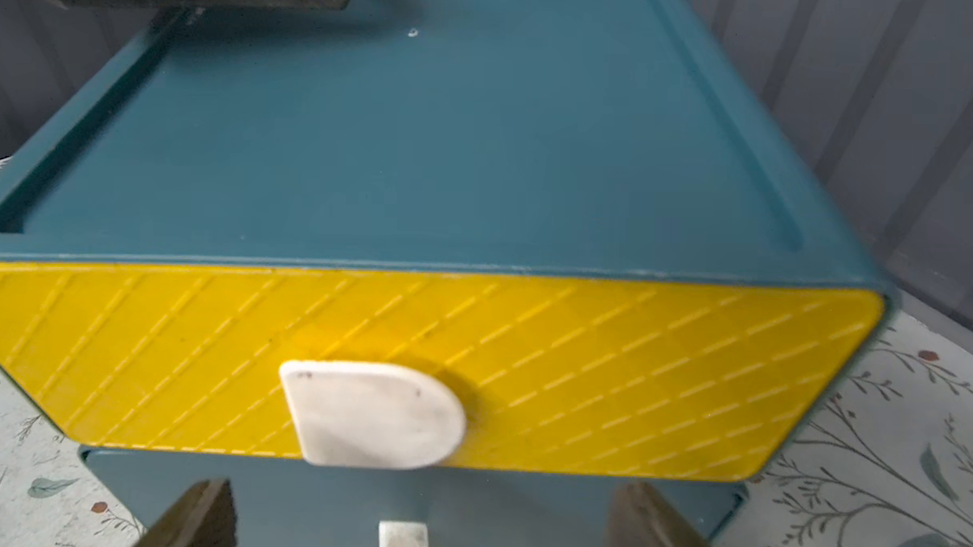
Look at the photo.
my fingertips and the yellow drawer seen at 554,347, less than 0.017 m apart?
Nope
